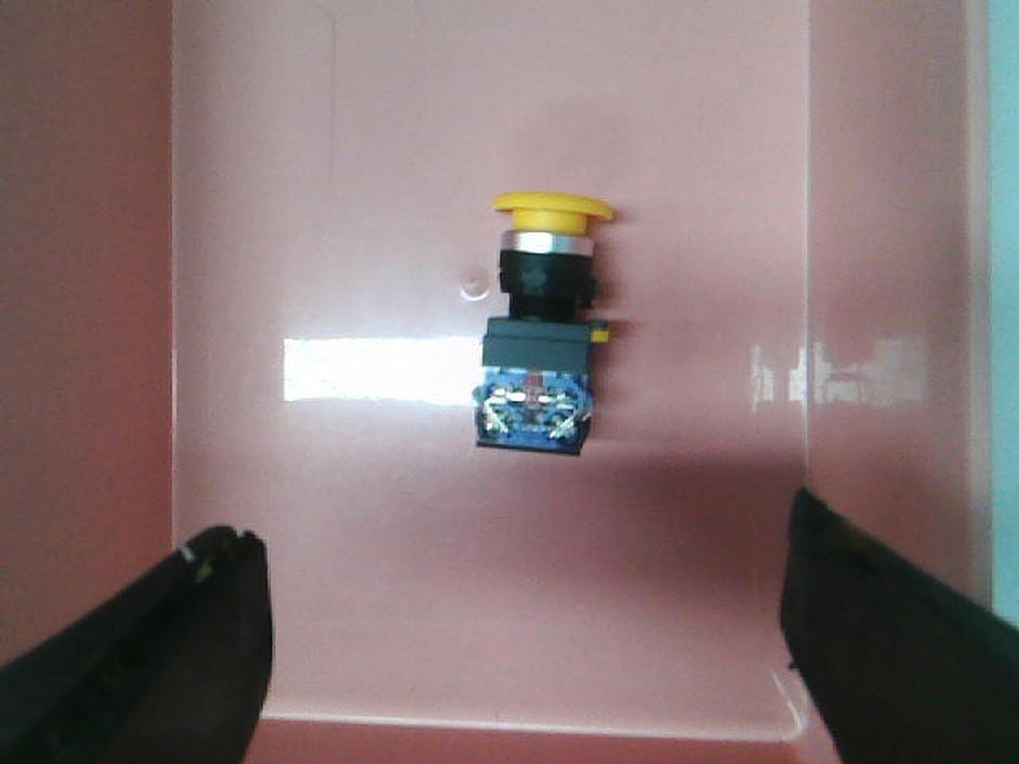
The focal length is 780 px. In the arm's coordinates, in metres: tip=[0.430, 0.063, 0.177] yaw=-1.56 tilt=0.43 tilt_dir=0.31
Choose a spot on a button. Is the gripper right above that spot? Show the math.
Button: pixel (540, 327)
Going straight down, the gripper lands at: (581, 477)
Gap right in the image ≈ -0.009 m
Gap up in the image ≈ 0.049 m
Image right, in the arm's axes = (cos(yaw), sin(yaw)) = (cos(-1.56), sin(-1.56)) = (0.011, -1.000)
Image up, in the arm's axes = (-sin(yaw), cos(yaw)) = (1.000, 0.011)
Move = gap right × image right + gap up × image up = -0.009 × (0.011, -1.000) + 0.049 × (1.000, 0.011) = (0.049, 0.010) m
New position = tip + move = (0.430, 0.063) + (0.049, 0.010) = (0.479, 0.073) m
Distance to move = √(0.049² + 0.010²) = 0.050 m
Lined up (within 0.02 m)? 0.050 ≥ 0.02, so no
